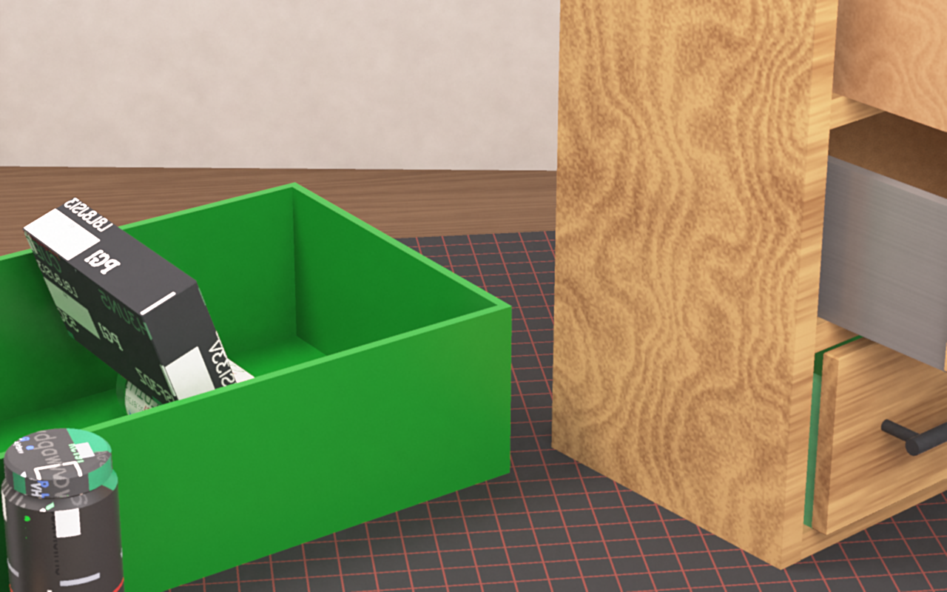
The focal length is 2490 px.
Question: how far is the box near (129,305) from the jar near (62,513) in real life
Answer: 0.7 ft

Question: Which has more distance from the camera: pixel (698,218) or pixel (140,30)?
Answer: pixel (140,30)

Question: Give me the direct distance from pixel (698,218) to pixel (140,30).
Answer: 7.9 ft

Question: Depth estimate for pixel (9,428), please.
Answer: 5.5 ft

